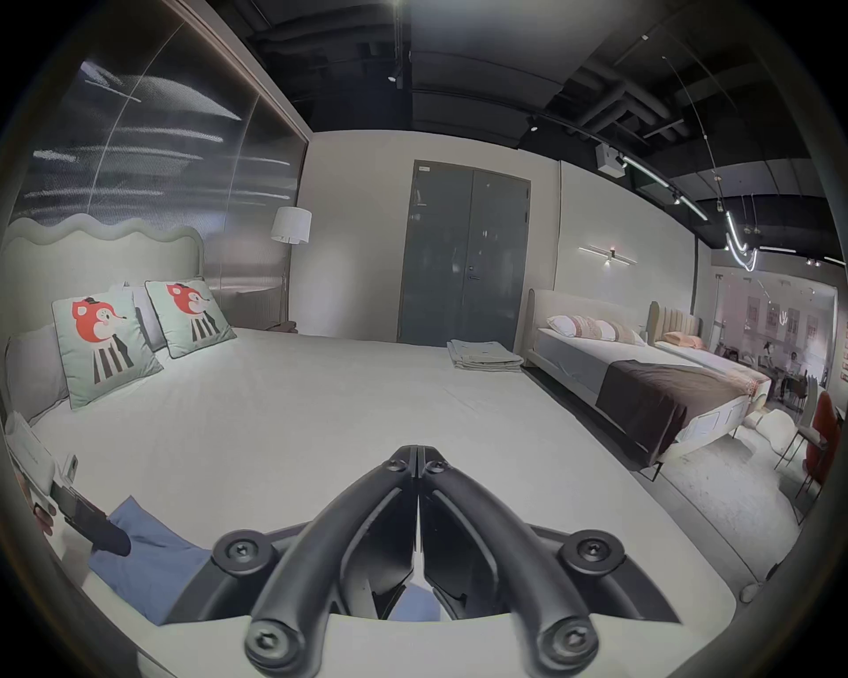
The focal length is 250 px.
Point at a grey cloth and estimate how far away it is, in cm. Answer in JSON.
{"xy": [487, 356], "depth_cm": 104.3}
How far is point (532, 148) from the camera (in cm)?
245.8
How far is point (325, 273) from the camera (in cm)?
270.0
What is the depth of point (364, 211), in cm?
258.0
